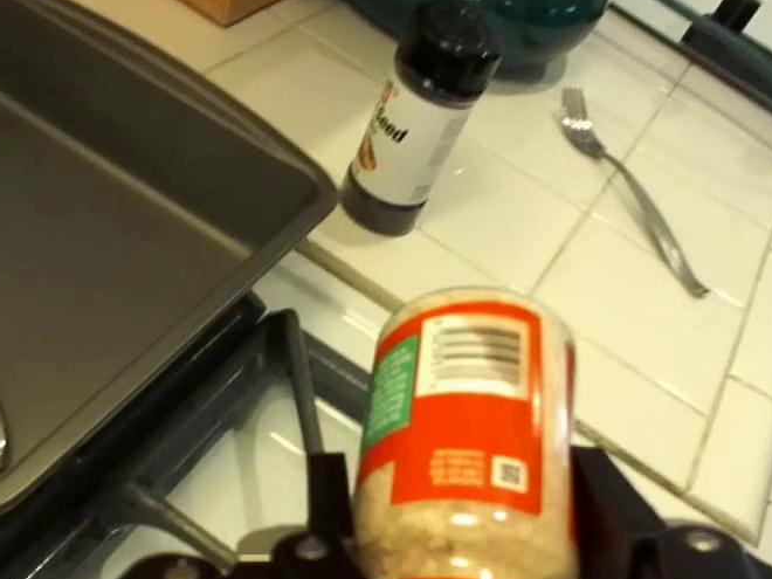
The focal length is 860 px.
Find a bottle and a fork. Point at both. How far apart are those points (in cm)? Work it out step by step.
Bottle: at (447, 55), depth ≈ 37.6 cm
Fork: at (577, 125), depth ≈ 57.9 cm
Offset in the image plane ≈ 12.5 cm
Depth offset = 57.9 - 37.6 = 20.3 cm
Distance = sqrt(offset in the image plane^2 + depth offset^2) = sqrt(12.5^2 + 20.3^2) = 23.8 cm
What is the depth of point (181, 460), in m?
0.344
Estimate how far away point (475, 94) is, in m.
0.395
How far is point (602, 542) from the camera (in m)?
0.146
